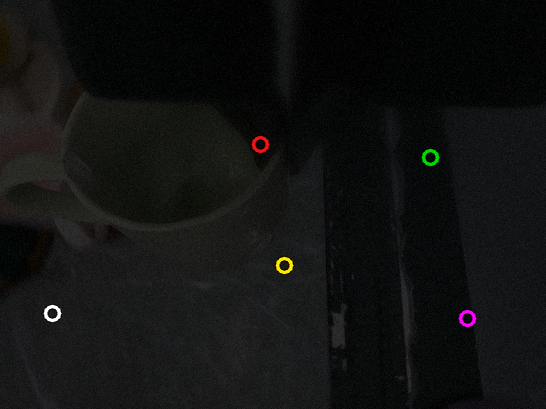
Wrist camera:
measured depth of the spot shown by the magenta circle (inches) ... 11.0
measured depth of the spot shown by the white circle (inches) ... 13.1
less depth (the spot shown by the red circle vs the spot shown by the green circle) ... spot shown by the red circle
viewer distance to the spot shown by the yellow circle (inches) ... 12.4
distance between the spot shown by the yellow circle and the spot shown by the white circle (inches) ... 9.4
